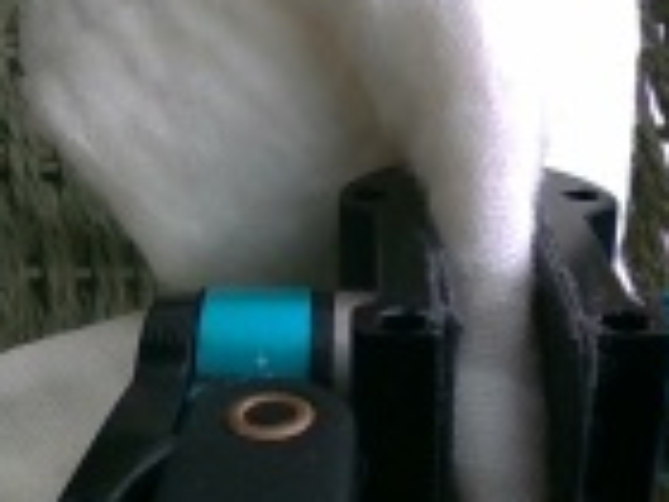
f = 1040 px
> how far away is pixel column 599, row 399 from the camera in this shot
7.7 centimeters
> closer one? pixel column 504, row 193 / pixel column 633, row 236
Pixel column 504, row 193
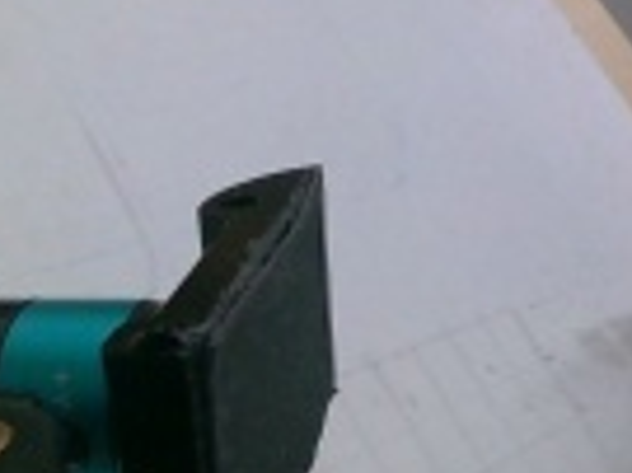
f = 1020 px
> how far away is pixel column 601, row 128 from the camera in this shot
51.2 centimeters
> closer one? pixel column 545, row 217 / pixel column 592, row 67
Pixel column 545, row 217
